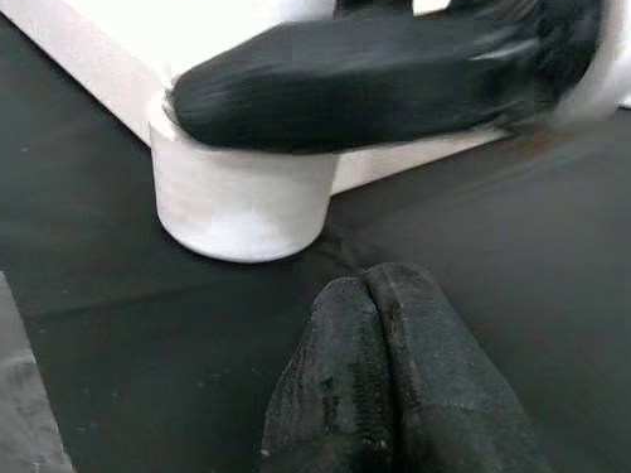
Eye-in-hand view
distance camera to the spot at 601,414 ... 13 cm
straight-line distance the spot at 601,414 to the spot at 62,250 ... 16 cm
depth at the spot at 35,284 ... 14 cm
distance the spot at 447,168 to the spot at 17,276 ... 17 cm
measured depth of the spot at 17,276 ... 14 cm
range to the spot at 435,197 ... 21 cm
